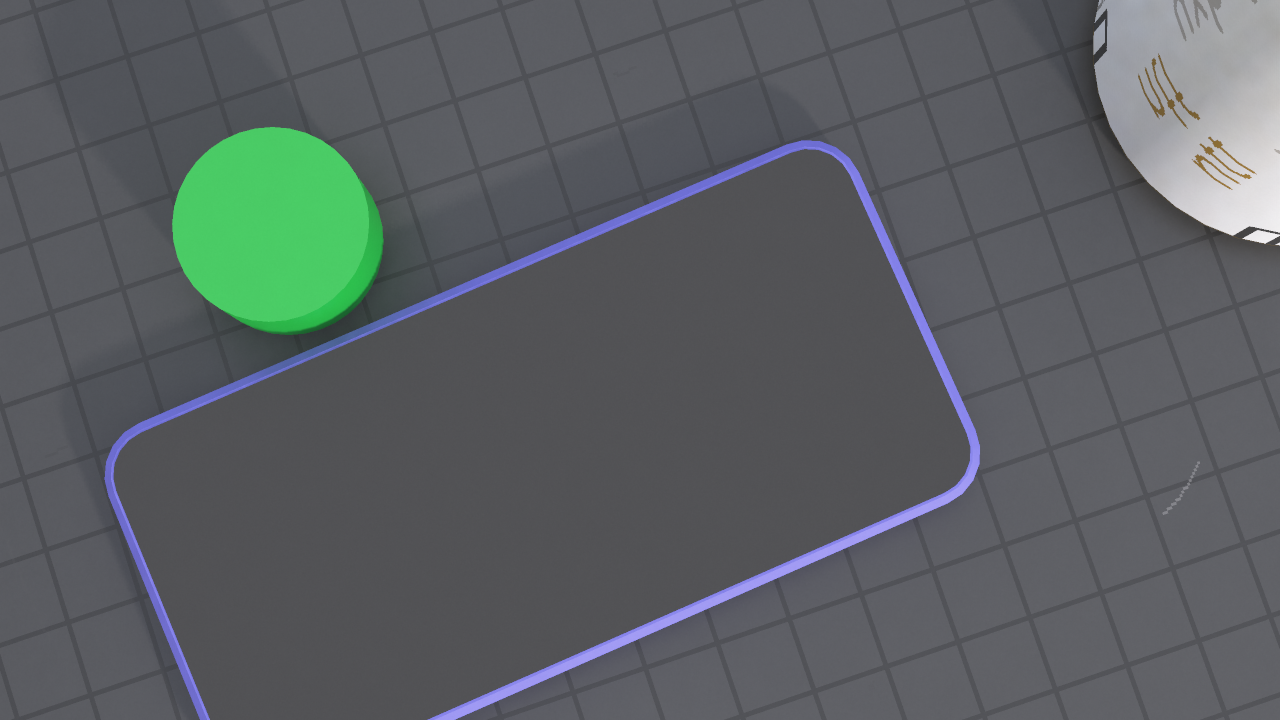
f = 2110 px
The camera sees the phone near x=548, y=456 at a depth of 38.5 centimetres.
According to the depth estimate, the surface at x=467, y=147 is 39.9 centimetres from the camera.
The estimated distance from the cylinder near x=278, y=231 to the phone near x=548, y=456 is 6.3 centimetres.
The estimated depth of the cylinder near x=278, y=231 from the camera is 37.7 centimetres.
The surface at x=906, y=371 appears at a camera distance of 38.7 centimetres.
